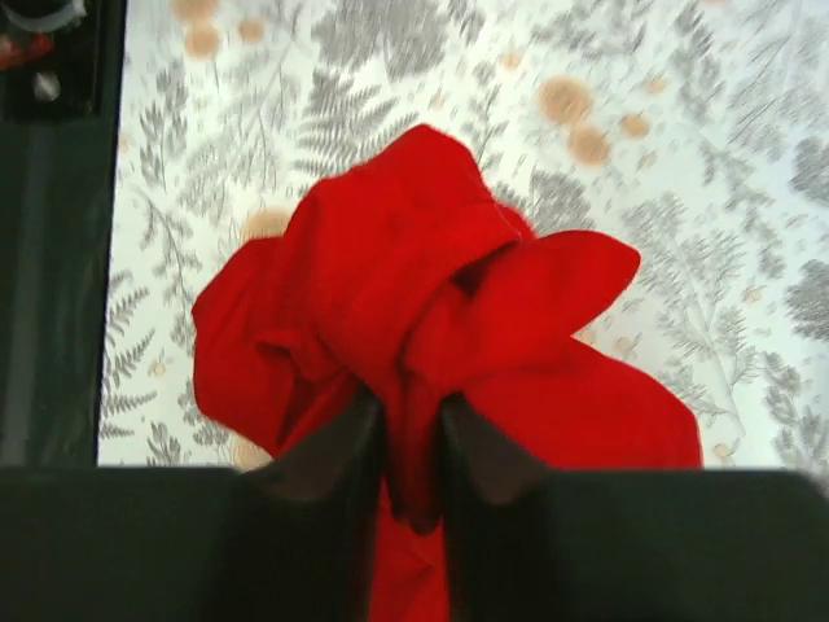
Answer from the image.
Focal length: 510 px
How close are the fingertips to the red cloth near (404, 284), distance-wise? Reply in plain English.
approx 3.5 cm
